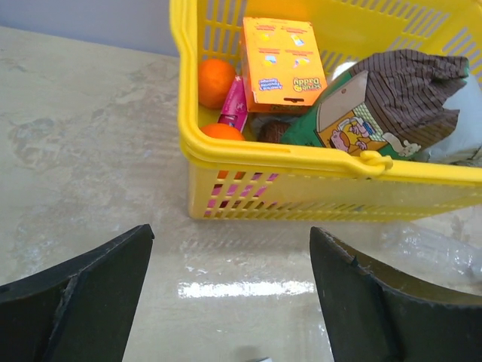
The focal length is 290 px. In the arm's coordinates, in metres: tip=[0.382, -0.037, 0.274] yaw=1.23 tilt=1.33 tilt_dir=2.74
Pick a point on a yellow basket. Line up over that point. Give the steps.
Yellow basket: pixel (290, 182)
Going straight down, the gripper lands at: (184, 294)
Gap right in the image ≈ 0.075 m
Gap up in the image ≈ 0.081 m
Image right, in the arm's axes = (cos(yaw), sin(yaw)) = (cos(1.23), sin(1.23)) = (0.334, 0.942)
Image up, in the arm's axes = (-sin(yaw), cos(yaw)) = (-0.942, 0.334)
Move = gap right × image right + gap up × image up = 0.075 × (0.334, 0.942) + 0.081 × (-0.942, 0.334) = (-0.051, 0.098) m
New position = tip + move = (0.382, -0.037) + (-0.051, 0.098) = (0.331, 0.061) m
Length of the move = √((-0.051)² + 0.098²) = 0.110 m
Already lined up (within 0.02 m)? 0.110 ≥ 0.02, so no
